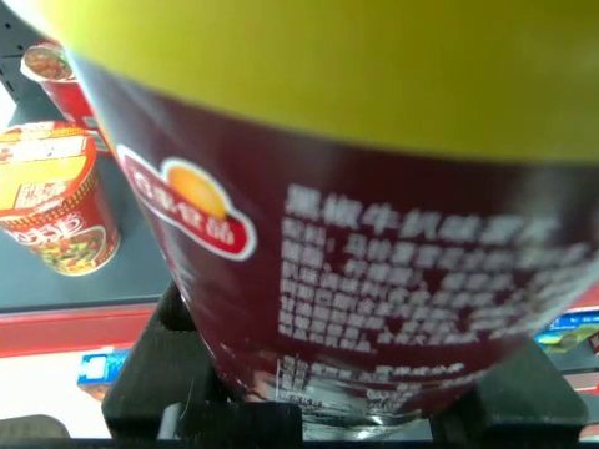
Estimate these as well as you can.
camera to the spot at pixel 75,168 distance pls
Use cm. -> 27.6 cm
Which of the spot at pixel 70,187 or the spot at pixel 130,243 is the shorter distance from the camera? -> The spot at pixel 70,187
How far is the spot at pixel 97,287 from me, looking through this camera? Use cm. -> 33.2 cm
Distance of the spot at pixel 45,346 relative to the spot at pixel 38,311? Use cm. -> 3.4 cm
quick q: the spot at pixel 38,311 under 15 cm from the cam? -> No
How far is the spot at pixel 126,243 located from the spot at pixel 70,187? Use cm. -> 10.0 cm
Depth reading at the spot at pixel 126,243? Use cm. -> 35.8 cm
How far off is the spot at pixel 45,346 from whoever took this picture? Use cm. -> 33.2 cm
